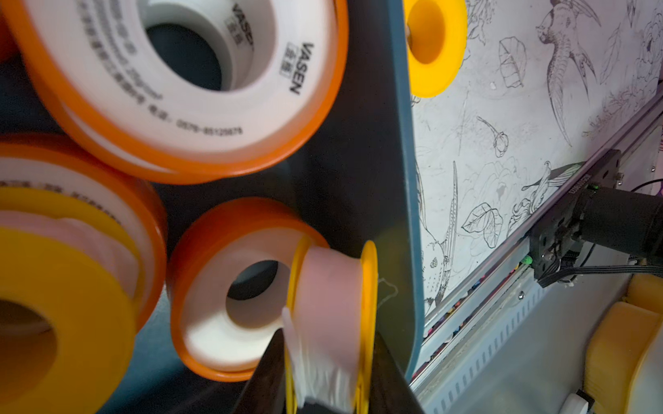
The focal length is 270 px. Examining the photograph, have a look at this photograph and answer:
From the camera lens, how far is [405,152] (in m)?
0.084

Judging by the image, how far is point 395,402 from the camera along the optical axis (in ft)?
0.215

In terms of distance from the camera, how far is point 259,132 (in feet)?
0.239

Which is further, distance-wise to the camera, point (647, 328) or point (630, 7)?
point (647, 328)

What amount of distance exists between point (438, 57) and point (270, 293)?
0.461 feet

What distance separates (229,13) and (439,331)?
0.267m

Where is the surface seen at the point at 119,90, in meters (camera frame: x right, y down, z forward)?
(-0.046, -0.024, 0.057)

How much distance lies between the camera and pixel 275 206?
119 mm

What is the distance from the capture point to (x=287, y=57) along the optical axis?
72 millimetres

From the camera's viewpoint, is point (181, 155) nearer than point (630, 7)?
Yes

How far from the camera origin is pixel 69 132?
72 mm

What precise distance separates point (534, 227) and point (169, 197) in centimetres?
34.0

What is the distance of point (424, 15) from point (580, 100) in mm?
259

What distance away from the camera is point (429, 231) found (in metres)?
0.208

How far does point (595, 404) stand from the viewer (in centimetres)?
54.4

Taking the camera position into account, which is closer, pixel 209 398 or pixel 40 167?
pixel 40 167

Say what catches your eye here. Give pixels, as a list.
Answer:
- small all-yellow tape spool (331, 302)
- orange white-faced spool (226, 299)

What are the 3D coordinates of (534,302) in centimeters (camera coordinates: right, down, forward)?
(24.9, 10.9, 34.1)
